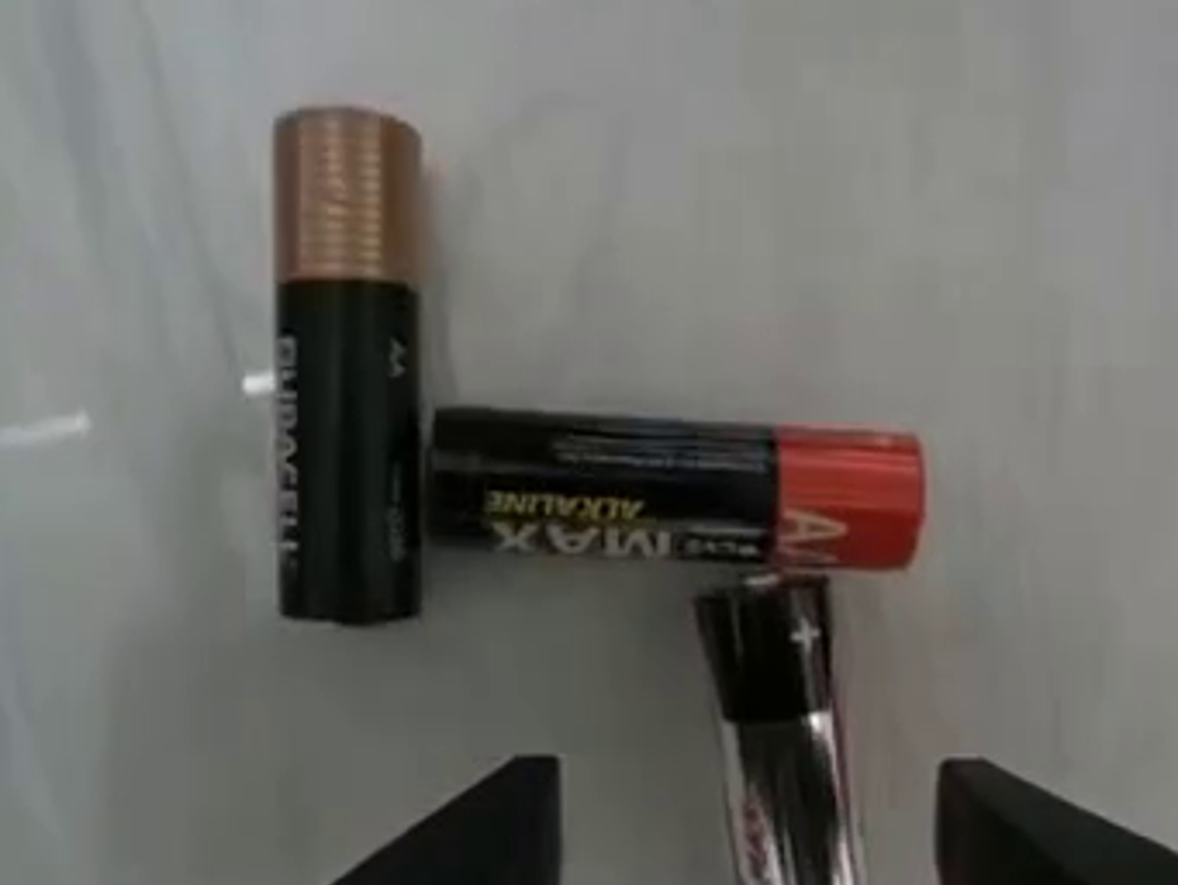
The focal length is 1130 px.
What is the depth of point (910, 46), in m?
0.12
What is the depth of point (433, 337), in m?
0.12
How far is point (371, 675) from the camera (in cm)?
11.8
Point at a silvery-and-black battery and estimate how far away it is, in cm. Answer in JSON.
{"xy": [785, 841], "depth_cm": 11.4}
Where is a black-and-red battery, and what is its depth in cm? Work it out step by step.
Location: (682, 492)
Edge pixels: (428, 476), (925, 505)
Size in pixels = sqrt((925 - 428)^2 + (505 - 476)^2) = 498 px
Real size ≈ 4.6 cm
Depth = focal length * real size / size in pixels = 1130 * 4.6 / 498 = 10.4 cm
